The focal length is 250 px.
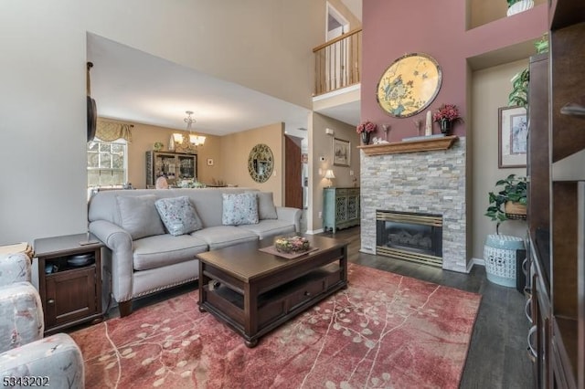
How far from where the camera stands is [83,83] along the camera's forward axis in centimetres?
241

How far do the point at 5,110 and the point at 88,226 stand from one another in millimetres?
1118

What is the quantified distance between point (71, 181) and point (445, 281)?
385 centimetres

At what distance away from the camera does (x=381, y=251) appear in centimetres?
365

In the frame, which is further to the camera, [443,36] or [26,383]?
[443,36]

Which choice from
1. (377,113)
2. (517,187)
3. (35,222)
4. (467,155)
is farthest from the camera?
(377,113)

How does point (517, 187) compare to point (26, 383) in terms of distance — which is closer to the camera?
point (26, 383)

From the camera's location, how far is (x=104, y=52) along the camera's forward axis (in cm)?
285

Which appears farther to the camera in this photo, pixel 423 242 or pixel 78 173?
pixel 423 242

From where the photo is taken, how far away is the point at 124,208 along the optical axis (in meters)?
2.48

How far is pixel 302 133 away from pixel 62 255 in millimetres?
5886

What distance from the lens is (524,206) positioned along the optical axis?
246 centimetres

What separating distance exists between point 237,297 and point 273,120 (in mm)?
4745

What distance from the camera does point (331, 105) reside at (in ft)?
15.4

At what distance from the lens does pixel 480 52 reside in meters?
2.90

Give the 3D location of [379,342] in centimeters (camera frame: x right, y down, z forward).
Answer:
(57, 98, 167)

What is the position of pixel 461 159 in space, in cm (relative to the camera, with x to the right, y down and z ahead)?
(199, -42, 301)

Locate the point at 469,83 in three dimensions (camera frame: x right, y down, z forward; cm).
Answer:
(220, -138, 316)

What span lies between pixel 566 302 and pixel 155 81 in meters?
4.42

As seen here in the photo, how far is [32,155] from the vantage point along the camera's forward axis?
2152mm

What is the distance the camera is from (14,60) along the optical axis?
82.7 inches

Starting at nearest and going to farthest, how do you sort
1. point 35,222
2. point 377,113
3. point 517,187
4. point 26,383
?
point 26,383 → point 35,222 → point 517,187 → point 377,113

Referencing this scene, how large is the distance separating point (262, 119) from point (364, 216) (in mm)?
3300
